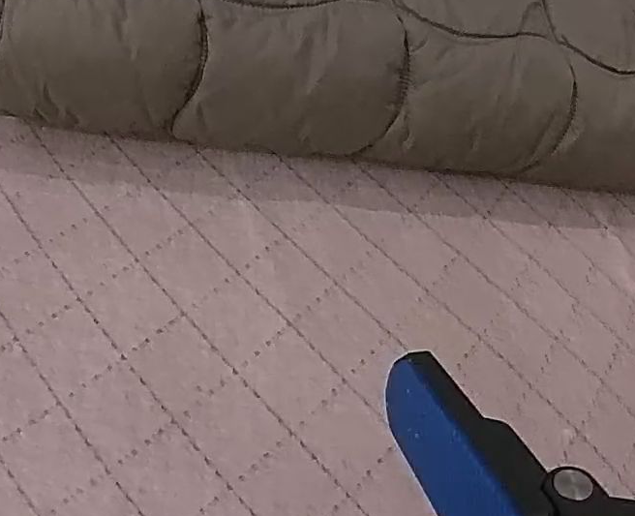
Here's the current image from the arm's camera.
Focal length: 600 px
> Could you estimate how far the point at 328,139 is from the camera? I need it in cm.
Roughly 30.4 centimetres from the viewpoint.
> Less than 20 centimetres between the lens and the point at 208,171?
no
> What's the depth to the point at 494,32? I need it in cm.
29.2 centimetres from the camera.
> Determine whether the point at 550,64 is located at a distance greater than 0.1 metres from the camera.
yes
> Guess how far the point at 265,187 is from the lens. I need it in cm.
About 31.7 centimetres.
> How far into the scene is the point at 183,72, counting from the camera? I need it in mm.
Close to 275 millimetres.
